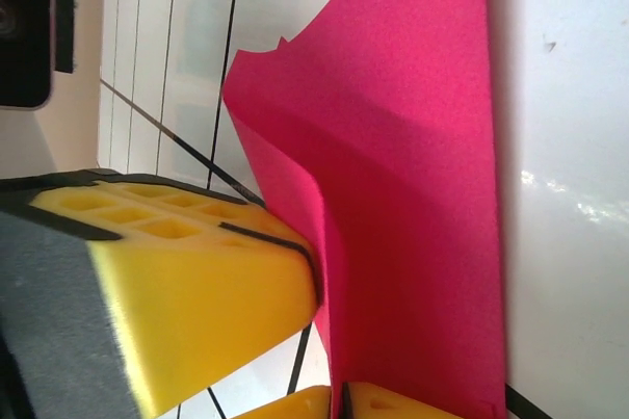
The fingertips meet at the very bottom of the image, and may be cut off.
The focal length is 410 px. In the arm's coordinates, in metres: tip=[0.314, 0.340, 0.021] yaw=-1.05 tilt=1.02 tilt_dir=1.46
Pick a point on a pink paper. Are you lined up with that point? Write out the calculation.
Pink paper: at (364, 119)
Spot straight below the gripper: (373, 397)
Offset right in the image ≈ 0.003 m
Offset up in the image ≈ 0.067 m
Image right, in the arm's axes = (cos(yaw), sin(yaw)) = (cos(-1.05), sin(-1.05)) = (0.498, -0.867)
Image up, in the arm's axes = (-sin(yaw), cos(yaw)) = (0.867, 0.498)
Move = offset right × image right + offset up × image up = 0.003 × (0.498, -0.867) + 0.067 × (0.867, 0.498) = (0.060, 0.031) m
New position = tip + move = (0.314, 0.340) + (0.060, 0.031) = (0.374, 0.371) m
Length of the move = √(0.060² + 0.031²) = 0.068 m
Lined up (within 0.02 m)? 0.068 ≥ 0.02, so no
